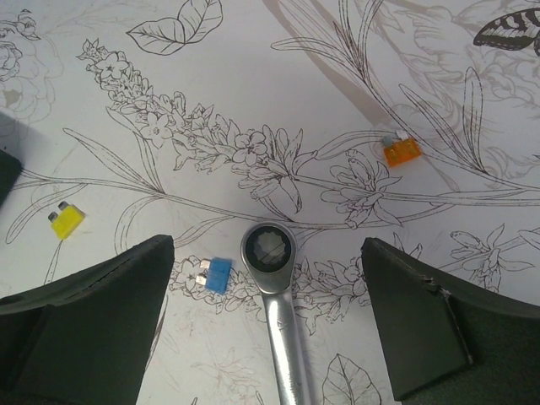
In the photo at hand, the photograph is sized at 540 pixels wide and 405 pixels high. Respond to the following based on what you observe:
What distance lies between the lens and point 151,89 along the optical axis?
0.212 metres

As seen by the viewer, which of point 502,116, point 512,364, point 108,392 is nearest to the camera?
point 512,364

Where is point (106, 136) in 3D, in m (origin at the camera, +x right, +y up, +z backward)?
(-0.107, 0.044, -0.213)

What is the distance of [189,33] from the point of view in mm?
213

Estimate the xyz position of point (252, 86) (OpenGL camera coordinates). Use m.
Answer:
(-0.012, 0.073, -0.206)

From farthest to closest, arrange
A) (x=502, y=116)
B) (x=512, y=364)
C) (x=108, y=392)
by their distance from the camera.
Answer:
(x=502, y=116) → (x=108, y=392) → (x=512, y=364)

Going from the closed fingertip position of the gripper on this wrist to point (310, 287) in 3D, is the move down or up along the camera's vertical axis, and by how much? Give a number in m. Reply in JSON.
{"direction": "down", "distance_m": 0.031}

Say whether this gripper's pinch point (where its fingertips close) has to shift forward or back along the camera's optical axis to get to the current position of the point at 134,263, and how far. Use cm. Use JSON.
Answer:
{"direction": "back", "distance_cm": 4.2}

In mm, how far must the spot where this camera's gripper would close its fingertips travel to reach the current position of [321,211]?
60

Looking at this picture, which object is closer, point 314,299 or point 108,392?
point 108,392

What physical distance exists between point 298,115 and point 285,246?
0.080 m

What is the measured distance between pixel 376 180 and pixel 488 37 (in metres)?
0.108

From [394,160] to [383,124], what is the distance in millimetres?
23

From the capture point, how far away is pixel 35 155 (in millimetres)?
217

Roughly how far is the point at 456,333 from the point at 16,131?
270 millimetres

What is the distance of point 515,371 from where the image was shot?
0.196 feet

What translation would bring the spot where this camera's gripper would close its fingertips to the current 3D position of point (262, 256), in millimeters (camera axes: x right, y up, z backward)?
(0, -13, -47)

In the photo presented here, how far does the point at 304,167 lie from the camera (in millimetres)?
199

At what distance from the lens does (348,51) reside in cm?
20.2

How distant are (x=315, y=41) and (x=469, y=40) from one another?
9.1 cm

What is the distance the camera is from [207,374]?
196mm

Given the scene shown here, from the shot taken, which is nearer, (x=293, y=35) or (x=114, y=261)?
(x=114, y=261)

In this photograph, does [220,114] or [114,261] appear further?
[220,114]

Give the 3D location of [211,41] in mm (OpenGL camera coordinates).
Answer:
(-39, 104, -211)

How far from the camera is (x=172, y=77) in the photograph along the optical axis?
0.694 feet

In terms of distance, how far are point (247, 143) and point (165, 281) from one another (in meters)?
0.099

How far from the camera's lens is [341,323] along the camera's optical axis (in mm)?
191
